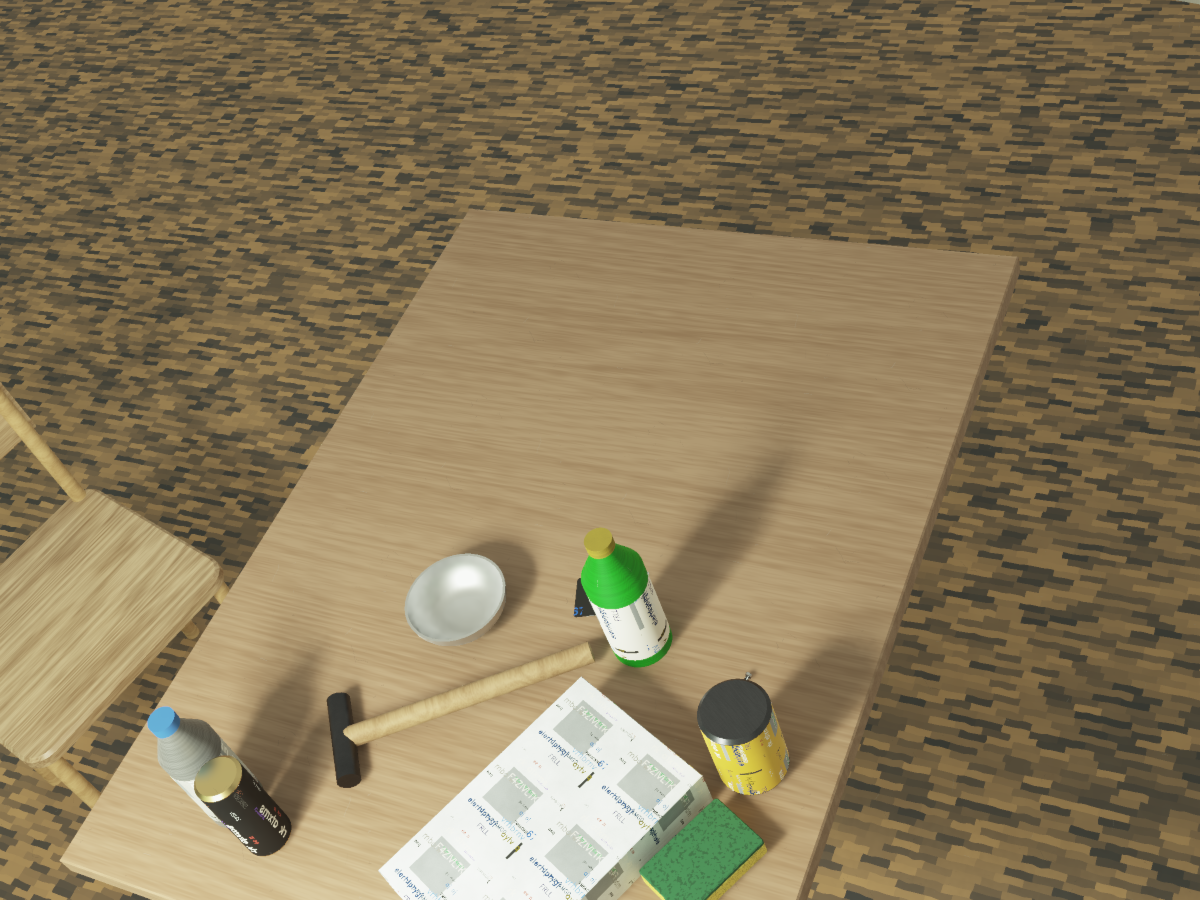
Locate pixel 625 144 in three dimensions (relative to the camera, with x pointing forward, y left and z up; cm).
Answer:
(378.9, -6.3, 75.8)

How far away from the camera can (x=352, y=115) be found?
4.189 m

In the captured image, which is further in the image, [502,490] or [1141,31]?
[1141,31]

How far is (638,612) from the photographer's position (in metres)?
1.604

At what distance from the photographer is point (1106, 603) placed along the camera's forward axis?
8.591 ft

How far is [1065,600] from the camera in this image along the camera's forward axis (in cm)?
264.3

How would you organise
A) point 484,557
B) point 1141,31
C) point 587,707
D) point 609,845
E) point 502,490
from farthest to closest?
point 1141,31 > point 502,490 > point 484,557 > point 587,707 > point 609,845

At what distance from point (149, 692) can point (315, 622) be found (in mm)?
1364

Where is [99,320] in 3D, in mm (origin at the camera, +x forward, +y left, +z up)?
(3890, 1275, 330)

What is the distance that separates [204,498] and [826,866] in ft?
5.382

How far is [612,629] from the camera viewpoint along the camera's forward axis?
5.330ft

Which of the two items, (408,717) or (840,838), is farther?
(840,838)

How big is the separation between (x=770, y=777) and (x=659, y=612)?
0.221 meters

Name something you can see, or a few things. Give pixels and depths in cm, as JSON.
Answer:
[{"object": "box", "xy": [556, 812], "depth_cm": 152.3}]

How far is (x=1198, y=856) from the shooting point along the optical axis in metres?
2.303

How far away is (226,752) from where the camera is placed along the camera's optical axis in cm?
162.6

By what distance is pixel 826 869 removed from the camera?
244.3cm

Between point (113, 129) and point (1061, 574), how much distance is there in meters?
3.089
